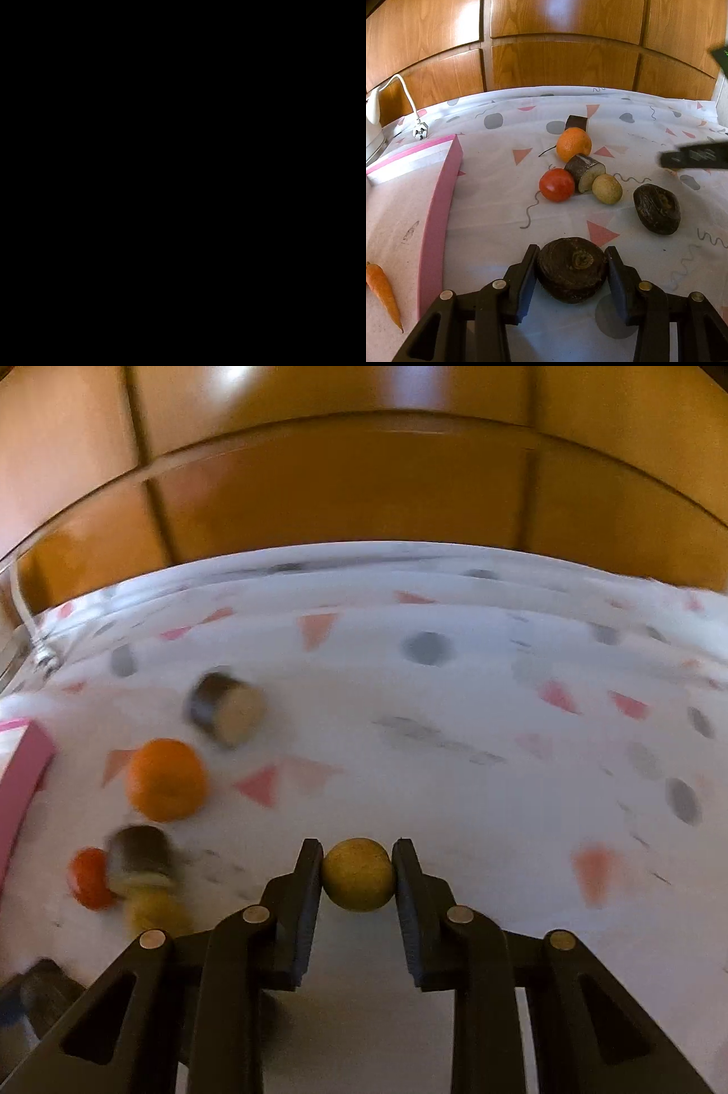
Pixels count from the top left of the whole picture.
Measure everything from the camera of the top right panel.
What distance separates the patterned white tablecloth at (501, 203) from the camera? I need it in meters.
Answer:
0.151 m from the camera.
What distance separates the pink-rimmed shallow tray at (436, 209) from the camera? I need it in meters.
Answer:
0.107 m from the camera.
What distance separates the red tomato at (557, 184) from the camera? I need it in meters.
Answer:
0.145 m from the camera.
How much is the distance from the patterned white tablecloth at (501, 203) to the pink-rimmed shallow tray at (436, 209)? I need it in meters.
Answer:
About 0.058 m apart.
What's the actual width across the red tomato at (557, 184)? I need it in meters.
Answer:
0.029 m wide.
